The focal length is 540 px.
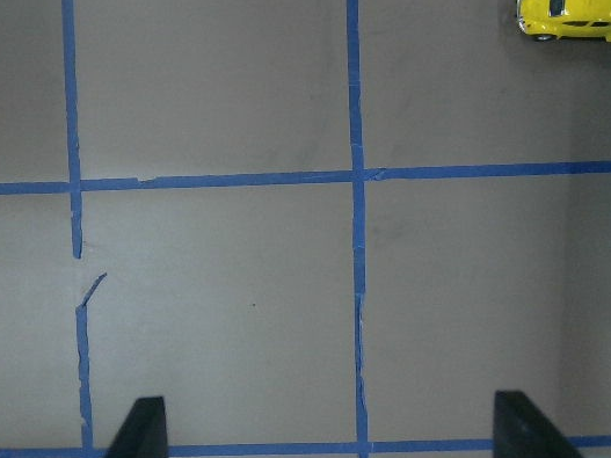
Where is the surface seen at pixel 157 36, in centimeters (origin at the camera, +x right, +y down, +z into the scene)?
(-12.8, -16.6, 45.1)

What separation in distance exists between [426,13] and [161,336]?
363 millimetres

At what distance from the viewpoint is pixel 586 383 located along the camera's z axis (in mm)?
484

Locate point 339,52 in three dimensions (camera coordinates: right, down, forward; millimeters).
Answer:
(29, -151, 454)

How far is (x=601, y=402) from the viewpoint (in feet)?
1.594

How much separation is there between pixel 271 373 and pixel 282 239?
12.1 centimetres

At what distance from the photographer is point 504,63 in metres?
0.456

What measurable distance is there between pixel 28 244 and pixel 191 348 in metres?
0.172

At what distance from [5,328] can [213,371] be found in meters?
0.191

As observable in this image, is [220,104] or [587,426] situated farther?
[587,426]

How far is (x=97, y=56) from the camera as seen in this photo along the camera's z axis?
0.453m

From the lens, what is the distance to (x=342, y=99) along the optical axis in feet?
1.503

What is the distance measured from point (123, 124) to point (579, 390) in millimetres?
463

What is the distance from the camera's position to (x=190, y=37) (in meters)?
0.452

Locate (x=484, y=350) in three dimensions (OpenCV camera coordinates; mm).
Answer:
(157, 107, 480)

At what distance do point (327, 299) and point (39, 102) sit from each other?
0.999ft

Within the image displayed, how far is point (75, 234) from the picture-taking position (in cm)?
46.8

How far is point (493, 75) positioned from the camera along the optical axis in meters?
0.457

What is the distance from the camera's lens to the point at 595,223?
47.0 centimetres
